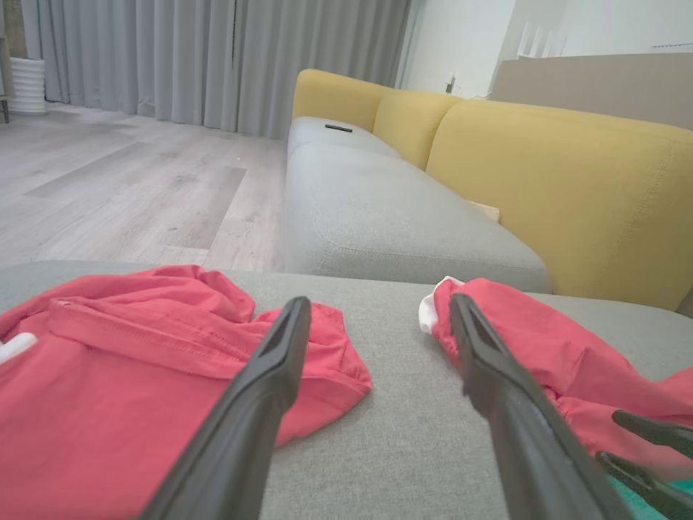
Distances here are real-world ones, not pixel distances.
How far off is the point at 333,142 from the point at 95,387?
148.0 centimetres

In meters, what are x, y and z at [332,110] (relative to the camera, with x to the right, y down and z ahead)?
(-0.100, -1.126, 2.726)

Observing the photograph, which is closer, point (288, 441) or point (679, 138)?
point (288, 441)

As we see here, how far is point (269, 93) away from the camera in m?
3.406

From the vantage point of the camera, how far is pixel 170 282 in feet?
0.899

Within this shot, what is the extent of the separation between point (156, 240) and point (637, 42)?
6.187 feet

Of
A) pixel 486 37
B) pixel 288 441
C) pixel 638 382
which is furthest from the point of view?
pixel 486 37

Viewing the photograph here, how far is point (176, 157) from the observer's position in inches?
88.89

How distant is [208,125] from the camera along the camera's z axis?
3.444 metres

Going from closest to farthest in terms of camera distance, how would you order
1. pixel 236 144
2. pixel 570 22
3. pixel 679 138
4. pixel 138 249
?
pixel 679 138, pixel 138 249, pixel 570 22, pixel 236 144

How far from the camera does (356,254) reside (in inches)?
25.66

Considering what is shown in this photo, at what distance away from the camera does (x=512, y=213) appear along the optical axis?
3.247 ft

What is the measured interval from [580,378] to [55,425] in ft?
1.118

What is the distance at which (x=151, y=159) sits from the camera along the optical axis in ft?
6.941

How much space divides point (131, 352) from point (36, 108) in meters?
3.321

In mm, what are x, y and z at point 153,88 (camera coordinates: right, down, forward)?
(-1686, -1504, 3253)

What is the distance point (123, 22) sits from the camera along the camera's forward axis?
301.4cm

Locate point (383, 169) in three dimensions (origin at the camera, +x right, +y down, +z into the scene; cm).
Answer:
(12.5, -30.0, 117.6)

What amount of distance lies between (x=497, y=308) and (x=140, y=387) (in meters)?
0.284

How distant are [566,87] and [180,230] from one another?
1522 mm

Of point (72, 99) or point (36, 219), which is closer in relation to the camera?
point (36, 219)

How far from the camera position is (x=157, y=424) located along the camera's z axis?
196 mm

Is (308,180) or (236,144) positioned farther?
(236,144)
